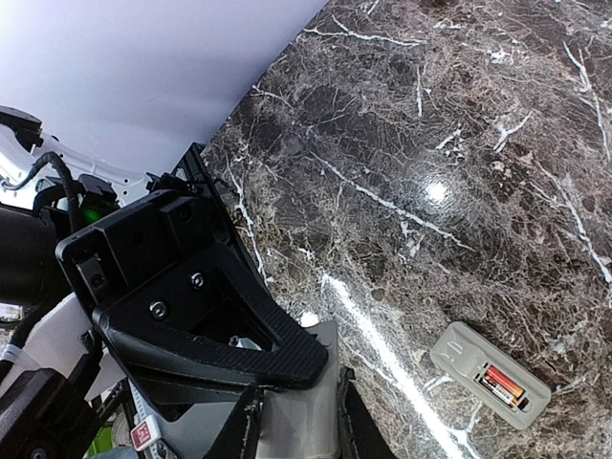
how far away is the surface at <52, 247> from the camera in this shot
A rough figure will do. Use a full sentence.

From the lens, the surface at <52, 247> is about 0.15 m away.

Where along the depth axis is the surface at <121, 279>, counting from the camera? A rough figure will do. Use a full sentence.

The surface at <121, 279> sits 0.12 m from the camera.

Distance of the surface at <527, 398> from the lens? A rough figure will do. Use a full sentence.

The camera depth at the surface at <527, 398> is 0.22 m.

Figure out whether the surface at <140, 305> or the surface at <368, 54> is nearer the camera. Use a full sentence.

The surface at <368, 54> and the surface at <140, 305> differ in depth, and the closer of them is the surface at <140, 305>.

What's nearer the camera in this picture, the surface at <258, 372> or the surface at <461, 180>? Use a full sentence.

Of the two, the surface at <258, 372> and the surface at <461, 180>, the one nearest the camera is the surface at <258, 372>.

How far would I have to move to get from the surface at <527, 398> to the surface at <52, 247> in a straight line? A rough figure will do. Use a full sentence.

The real-world distance between the surface at <527, 398> and the surface at <52, 247> is approximately 0.38 m.

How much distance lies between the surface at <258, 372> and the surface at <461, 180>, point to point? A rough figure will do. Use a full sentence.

The Euclidean distance from the surface at <258, 372> to the surface at <461, 180> measures 0.33 m.

